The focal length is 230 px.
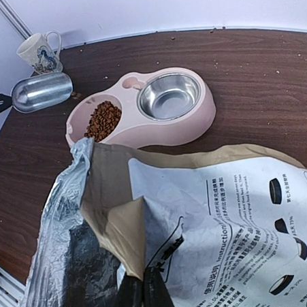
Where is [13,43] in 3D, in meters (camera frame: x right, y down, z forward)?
(-0.511, -0.408, 0.679)

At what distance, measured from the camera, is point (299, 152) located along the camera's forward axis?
0.336 meters

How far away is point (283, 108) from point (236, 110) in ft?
0.303

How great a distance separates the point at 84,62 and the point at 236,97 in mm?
458

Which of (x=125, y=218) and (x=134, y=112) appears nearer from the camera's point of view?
(x=125, y=218)

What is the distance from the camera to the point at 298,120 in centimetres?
36.0

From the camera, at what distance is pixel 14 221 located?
0.447 m

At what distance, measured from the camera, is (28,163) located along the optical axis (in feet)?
1.685

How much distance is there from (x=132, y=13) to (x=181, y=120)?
0.419 m

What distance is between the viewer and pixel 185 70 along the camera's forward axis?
0.425 metres

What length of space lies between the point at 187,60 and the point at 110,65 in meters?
0.211

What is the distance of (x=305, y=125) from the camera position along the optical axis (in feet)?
1.152

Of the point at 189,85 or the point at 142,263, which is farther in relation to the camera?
the point at 189,85

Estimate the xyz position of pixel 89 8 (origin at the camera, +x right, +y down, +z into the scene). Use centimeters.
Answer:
(-19.0, -44.2, 59.2)

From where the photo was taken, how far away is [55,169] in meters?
0.478

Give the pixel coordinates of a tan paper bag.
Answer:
(239, 222)

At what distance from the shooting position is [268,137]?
1.199ft

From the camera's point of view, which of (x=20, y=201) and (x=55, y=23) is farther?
(x=55, y=23)
